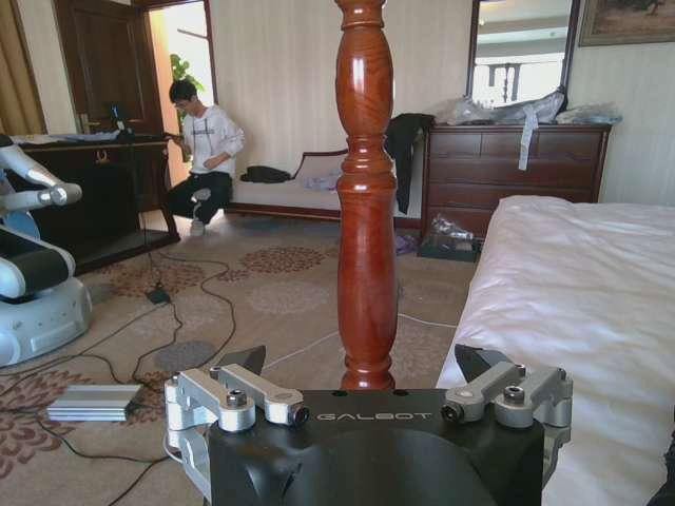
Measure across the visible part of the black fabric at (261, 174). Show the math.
True span ~ 42.7 cm
Edge pixels: (244, 174), (289, 174)
Span in the image = 289 - 244 = 45 px
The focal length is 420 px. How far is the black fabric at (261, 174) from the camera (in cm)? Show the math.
Depth = focal length * true span / span in the image = 420 * 42.7 / 45 = 398.5 cm
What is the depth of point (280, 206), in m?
3.439
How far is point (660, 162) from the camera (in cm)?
293.4
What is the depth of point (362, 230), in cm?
60.4
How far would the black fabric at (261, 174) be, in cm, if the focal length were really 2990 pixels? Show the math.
Depth = focal length * true span / span in the image = 2990 * 42.7 / 45 = 2837.2 cm
